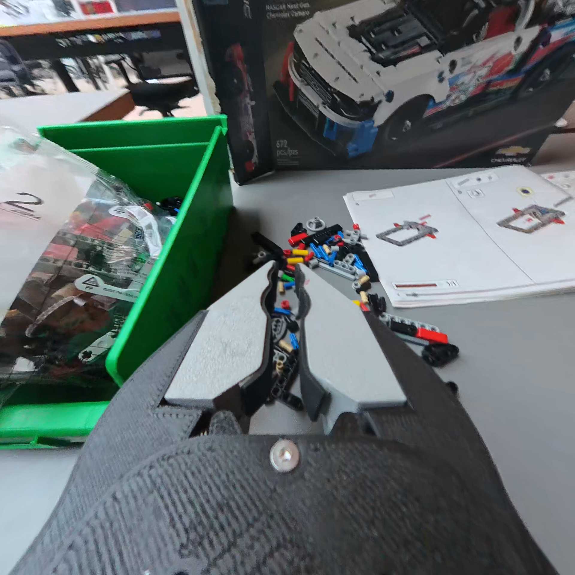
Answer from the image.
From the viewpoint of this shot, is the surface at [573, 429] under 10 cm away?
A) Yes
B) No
B
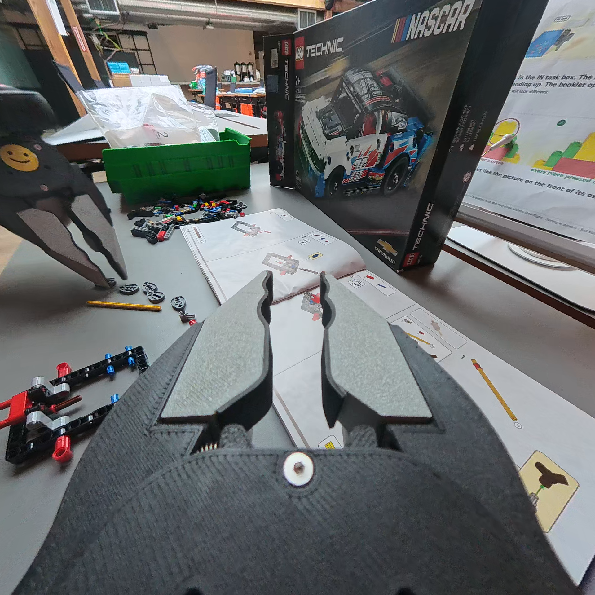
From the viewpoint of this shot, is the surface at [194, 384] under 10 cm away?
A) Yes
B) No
A
